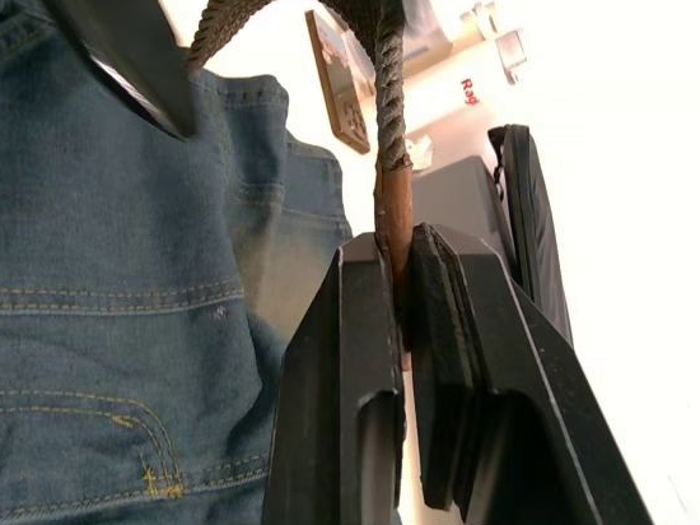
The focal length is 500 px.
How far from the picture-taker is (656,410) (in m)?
0.514

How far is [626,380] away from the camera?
53.5 centimetres

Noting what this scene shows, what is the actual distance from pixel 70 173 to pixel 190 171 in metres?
0.061

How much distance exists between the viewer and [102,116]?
0.227 metres

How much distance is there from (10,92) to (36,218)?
0.050 metres

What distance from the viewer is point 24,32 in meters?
0.196

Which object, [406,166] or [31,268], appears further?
[31,268]

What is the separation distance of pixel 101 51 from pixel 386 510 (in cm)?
13.1

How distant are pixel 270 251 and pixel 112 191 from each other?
114 mm

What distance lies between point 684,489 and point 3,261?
586 millimetres

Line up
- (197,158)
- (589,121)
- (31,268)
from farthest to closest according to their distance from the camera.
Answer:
1. (589,121)
2. (197,158)
3. (31,268)

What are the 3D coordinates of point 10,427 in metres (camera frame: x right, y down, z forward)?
(-0.112, 0.054, 0.162)

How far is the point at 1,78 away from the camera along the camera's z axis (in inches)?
7.44

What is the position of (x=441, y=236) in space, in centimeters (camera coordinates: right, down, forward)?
(1.5, -0.4, 8.2)

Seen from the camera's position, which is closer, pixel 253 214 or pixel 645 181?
pixel 253 214

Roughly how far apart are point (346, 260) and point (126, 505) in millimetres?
162

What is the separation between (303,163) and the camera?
0.381m

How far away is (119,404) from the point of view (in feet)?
0.655

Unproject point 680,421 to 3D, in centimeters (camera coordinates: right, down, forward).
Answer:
(33.1, 15.9, 50.3)

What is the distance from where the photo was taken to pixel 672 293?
0.541 meters

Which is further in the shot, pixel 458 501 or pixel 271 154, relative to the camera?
pixel 271 154

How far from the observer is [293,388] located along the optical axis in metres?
0.061

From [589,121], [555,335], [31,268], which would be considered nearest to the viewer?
[555,335]
